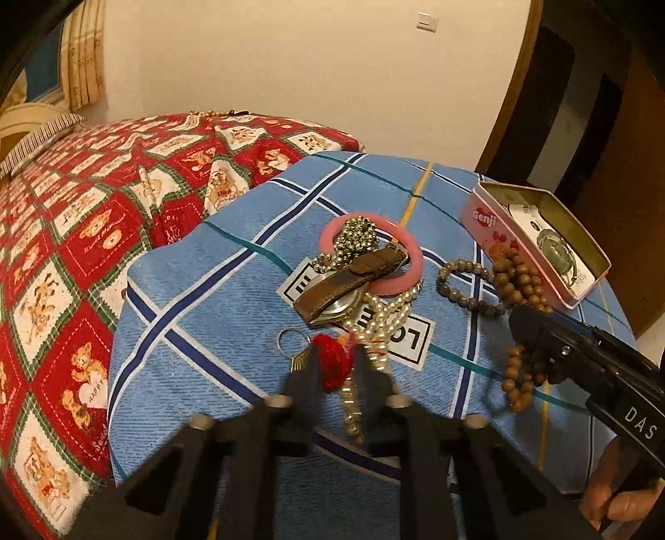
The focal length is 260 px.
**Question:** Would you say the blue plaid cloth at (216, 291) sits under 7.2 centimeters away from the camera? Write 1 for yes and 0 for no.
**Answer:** 0

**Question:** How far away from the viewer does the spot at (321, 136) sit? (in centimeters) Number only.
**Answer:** 37.3

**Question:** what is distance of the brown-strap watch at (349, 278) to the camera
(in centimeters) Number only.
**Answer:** 14.8

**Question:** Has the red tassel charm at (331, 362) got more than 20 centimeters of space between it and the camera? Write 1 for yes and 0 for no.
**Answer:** 0

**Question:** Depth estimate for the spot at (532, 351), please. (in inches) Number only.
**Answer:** 4.2

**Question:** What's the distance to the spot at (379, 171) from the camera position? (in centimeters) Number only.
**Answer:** 25.6

